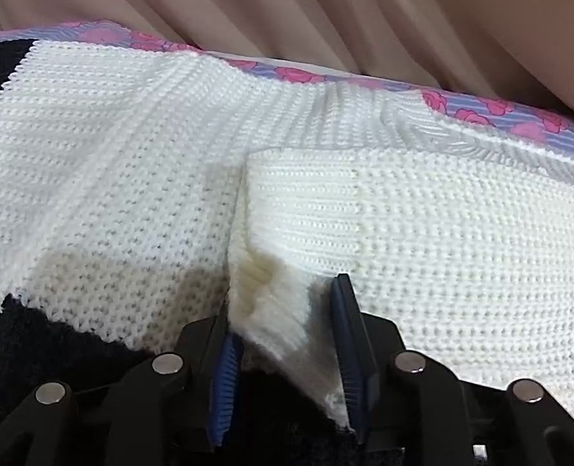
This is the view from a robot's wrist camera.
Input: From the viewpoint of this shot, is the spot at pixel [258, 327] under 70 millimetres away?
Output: no
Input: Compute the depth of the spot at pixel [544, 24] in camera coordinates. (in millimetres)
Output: 187 millimetres
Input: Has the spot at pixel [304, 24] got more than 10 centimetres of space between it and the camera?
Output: yes
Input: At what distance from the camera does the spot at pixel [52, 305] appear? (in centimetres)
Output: 11.4 centimetres
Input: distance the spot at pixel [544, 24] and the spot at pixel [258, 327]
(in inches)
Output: 9.6 inches
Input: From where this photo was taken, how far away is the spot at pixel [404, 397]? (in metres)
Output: 0.075 metres
